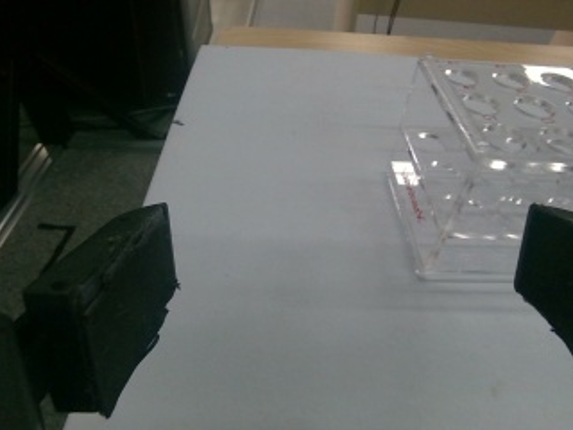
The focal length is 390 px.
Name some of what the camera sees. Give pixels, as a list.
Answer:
- clear plastic rack (541, 162)

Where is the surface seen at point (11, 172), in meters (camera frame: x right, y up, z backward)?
(-0.757, 0.116, -1.099)

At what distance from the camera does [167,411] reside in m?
0.137

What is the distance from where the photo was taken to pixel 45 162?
49.12 inches

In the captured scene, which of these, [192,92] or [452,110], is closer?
[452,110]

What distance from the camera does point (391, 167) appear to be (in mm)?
233

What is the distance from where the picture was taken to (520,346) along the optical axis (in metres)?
0.158

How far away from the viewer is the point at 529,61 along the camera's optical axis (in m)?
0.406

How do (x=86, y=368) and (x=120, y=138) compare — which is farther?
(x=120, y=138)

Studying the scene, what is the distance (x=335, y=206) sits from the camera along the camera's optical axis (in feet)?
0.693

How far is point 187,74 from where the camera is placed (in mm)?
1404

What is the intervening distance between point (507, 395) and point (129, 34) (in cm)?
127.0

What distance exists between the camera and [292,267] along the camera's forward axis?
0.182 m

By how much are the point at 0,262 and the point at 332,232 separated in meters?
1.068

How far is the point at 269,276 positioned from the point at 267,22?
7.549ft

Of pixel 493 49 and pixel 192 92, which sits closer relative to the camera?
pixel 192 92

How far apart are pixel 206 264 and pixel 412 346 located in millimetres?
97

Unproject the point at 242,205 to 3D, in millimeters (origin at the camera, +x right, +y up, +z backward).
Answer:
(-23, 5, -210)
